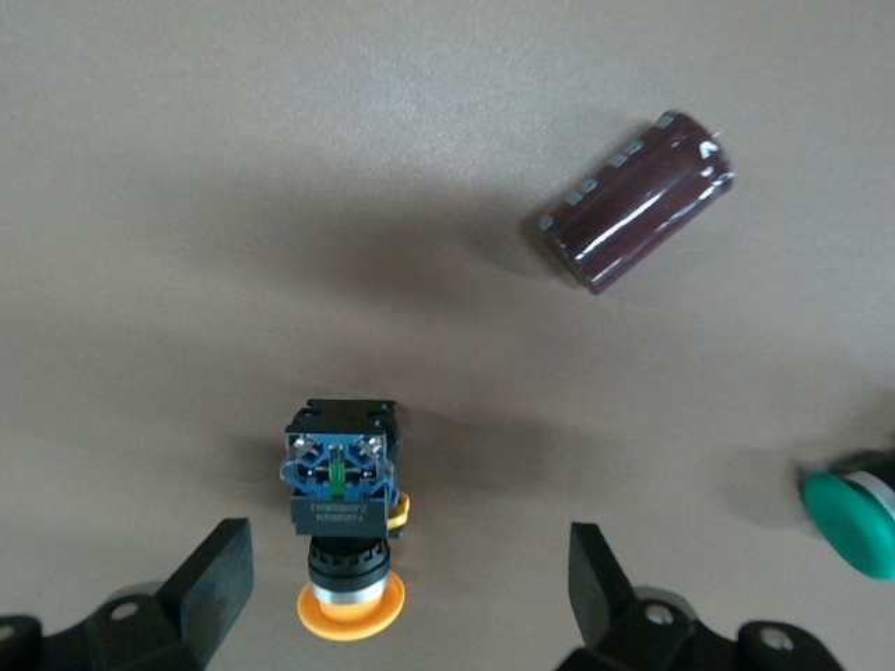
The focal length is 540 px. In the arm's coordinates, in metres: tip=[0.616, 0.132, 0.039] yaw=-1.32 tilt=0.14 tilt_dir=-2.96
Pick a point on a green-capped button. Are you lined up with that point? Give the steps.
Green-capped button: pixel (853, 520)
Where the gripper would land: (422, 465)
Gap right in the image ≈ 0.149 m
Gap up in the image ≈ -0.010 m
Image right, in the arm's axes = (cos(yaw), sin(yaw)) = (cos(-1.32), sin(-1.32)) = (0.248, -0.969)
Image up, in the arm's axes = (-sin(yaw), cos(yaw)) = (0.969, 0.248)
Move = gap right × image right + gap up × image up = 0.149 × (0.248, -0.969) + (-0.010) × (0.969, 0.248) = (0.027, -0.147) m
Goal = tip + move = (0.616, 0.132) + (0.027, -0.147) = (0.643, -0.015) m
Distance to move = √(0.027² + (-0.147)²) = 0.149 m
Lined up (within 0.02 m)? 0.149 ≥ 0.02, so no
